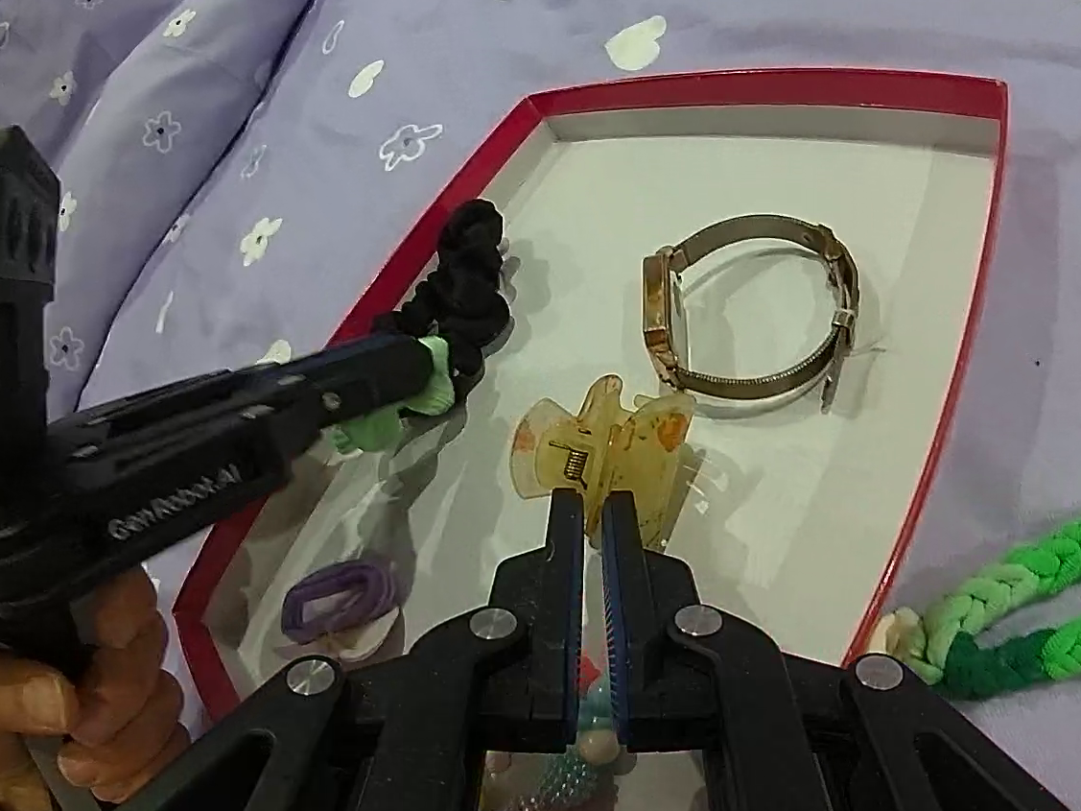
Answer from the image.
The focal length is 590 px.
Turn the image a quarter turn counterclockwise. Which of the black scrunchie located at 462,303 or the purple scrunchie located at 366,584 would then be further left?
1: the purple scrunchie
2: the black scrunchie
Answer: 2
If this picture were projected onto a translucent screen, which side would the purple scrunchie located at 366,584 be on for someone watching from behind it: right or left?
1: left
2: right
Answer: 2
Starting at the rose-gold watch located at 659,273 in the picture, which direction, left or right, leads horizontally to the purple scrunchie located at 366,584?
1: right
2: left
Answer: 2
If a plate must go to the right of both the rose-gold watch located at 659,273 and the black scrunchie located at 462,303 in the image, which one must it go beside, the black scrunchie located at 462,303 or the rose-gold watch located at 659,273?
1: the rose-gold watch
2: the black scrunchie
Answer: 1
